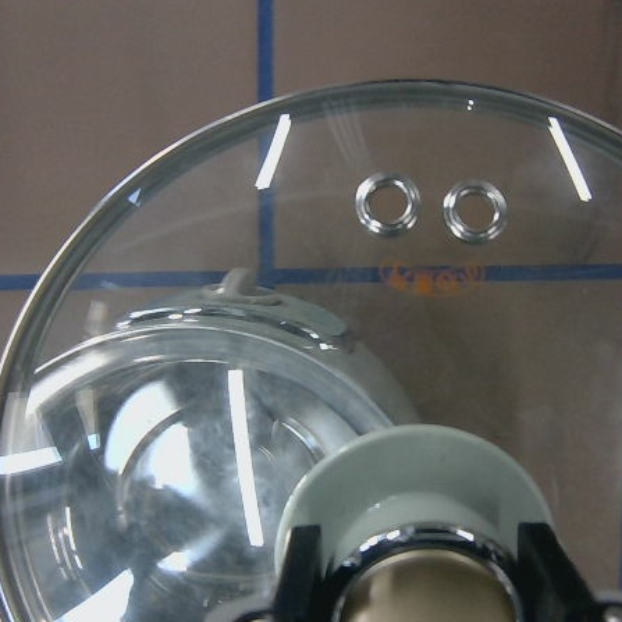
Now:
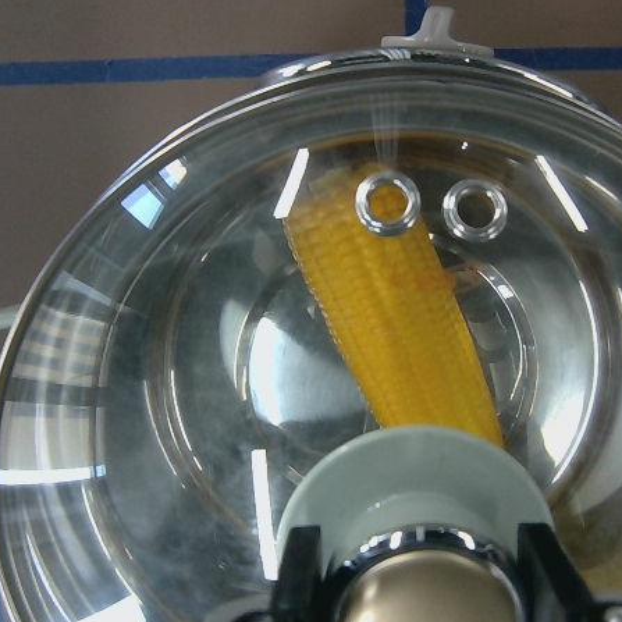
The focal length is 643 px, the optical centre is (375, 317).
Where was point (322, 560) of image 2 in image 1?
moved
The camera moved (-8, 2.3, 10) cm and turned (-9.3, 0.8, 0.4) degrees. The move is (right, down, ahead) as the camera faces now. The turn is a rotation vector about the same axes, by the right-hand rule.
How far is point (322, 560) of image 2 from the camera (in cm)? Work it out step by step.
In image 1: it moved, so can't triangulate
Depth by eye ≈ 14.9 cm
